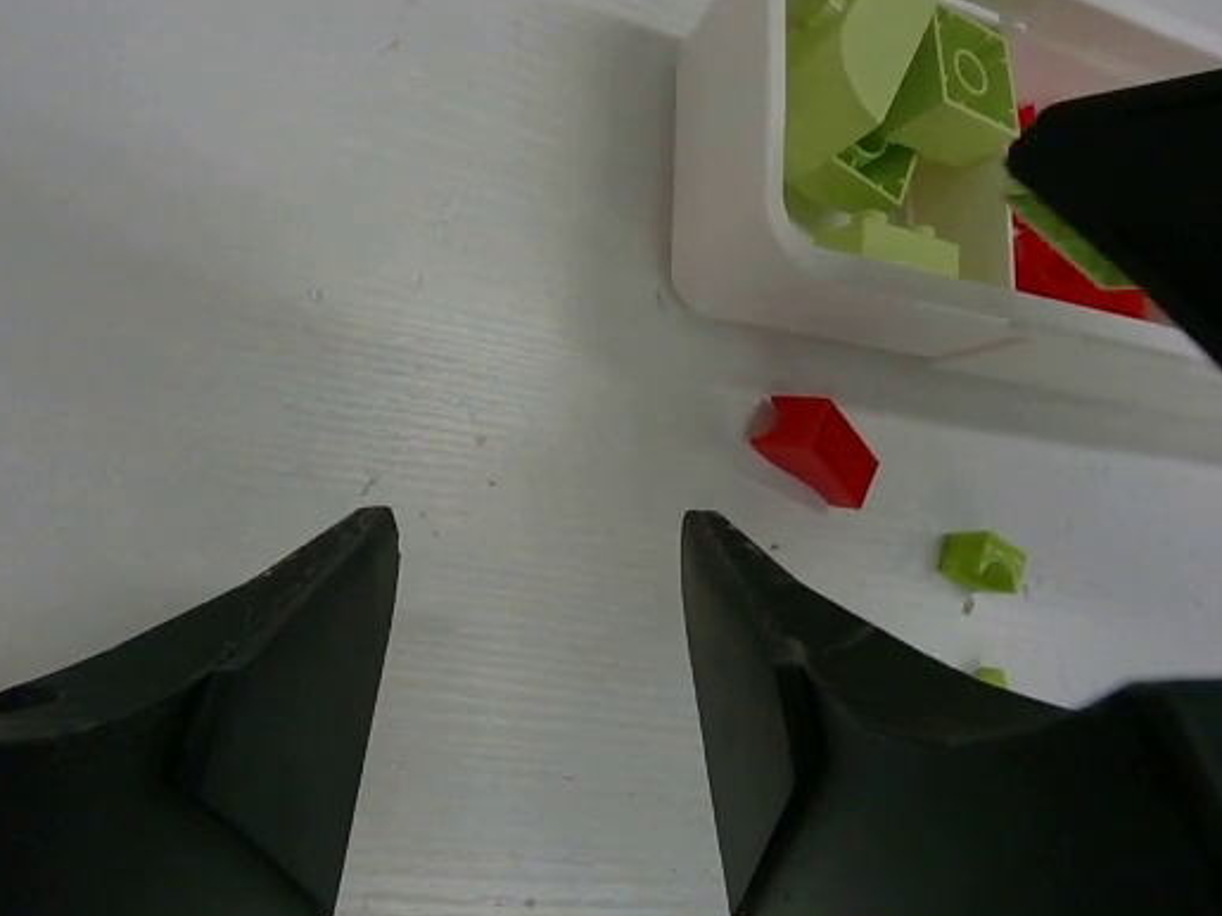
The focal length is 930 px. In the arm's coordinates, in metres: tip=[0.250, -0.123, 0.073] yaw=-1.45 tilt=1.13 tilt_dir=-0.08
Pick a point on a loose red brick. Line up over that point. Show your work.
Loose red brick: at (817, 444)
Where the gripper would land: (440, 555)
Offset right in the picture ≈ 0.093 m
Offset up in the picture ≈ 0.029 m
Picture right, in the arm's axes = (cos(yaw), sin(yaw)) = (cos(-1.45), sin(-1.45)) = (0.121, -0.993)
Picture up, in the arm's axes = (-sin(yaw), cos(yaw)) = (0.993, 0.121)
Move = offset right × picture right + offset up × picture up = 0.093 × (0.121, -0.993) + 0.029 × (0.993, 0.121) = (0.040, -0.089) m
Goal = tip + move = (0.250, -0.123) + (0.040, -0.089) = (0.290, -0.212) m
Distance to move = √(0.040² + (-0.089)²) = 0.098 m
Lined up already (within 0.02 m)? 0.098 ≥ 0.02, so no
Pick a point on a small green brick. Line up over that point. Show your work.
Small green brick: at (978, 556)
Where the gripper would land: (440, 555)
Offset right in the picture ≈ 0.152 m
Offset up in the picture ≈ 0.002 m
Picture right, in the arm's axes = (cos(yaw), sin(yaw)) = (cos(-1.45), sin(-1.45)) = (0.121, -0.993)
Picture up, in the arm's axes = (-sin(yaw), cos(yaw)) = (0.993, 0.121)
Move = offset right × picture right + offset up × picture up = 0.152 × (0.121, -0.993) + 0.002 × (0.993, 0.121) = (0.020, -0.151) m
Goal = tip + move = (0.250, -0.123) + (0.020, -0.151) = (0.270, -0.274) m
Distance to move = √(0.020² + (-0.151)²) = 0.152 m
Lined up already (within 0.02 m)? 0.152 ≥ 0.02, so no
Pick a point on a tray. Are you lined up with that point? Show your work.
Tray: at (722, 153)
Where the gripper would land: (440, 555)
Offset right in the picture ≈ 0.053 m
Offset up in the picture ≈ 0.091 m
Picture right, in the arm's axes = (cos(yaw), sin(yaw)) = (cos(-1.45), sin(-1.45)) = (0.121, -0.993)
Picture up, in the arm's axes = (-sin(yaw), cos(yaw)) = (0.993, 0.121)
Move = offset right × picture right + offset up × picture up = 0.053 × (0.121, -0.993) + 0.091 × (0.993, 0.121) = (0.097, -0.042) m
Goal = tip + move = (0.250, -0.123) + (0.097, -0.042) = (0.347, -0.165) m
Distance to move = √(0.097² + (-0.042)²) = 0.106 m
Lined up (within 0.02 m)? 0.106 ≥ 0.02, so no
